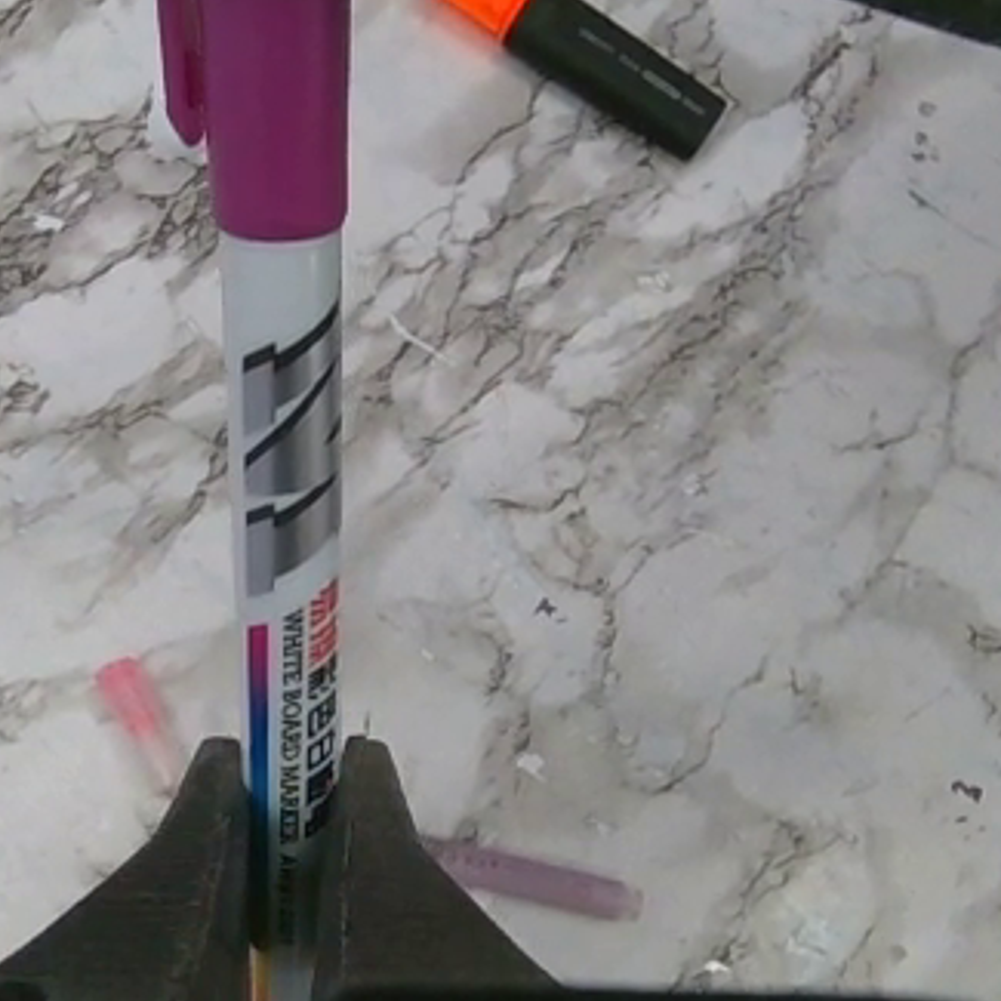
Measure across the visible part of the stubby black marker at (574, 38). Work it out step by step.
Actual size ≈ 2.5 cm
Edges: (549, 75), (595, 10)
Size in pixels = √((595 − 549)² + (75 − 10)²) = 80 px
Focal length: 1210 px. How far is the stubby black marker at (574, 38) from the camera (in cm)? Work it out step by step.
Depth = focal length × actual size ÷ size in pixels = 1210 × 2.5 ÷ 80 = 37.8 cm
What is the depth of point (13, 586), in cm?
35.2
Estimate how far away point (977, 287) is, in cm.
39.7
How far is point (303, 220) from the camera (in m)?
0.100
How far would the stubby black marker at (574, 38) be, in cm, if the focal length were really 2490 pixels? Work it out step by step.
Depth = focal length × actual size ÷ size in pixels = 2490 × 2.5 ÷ 80 = 77.8 cm
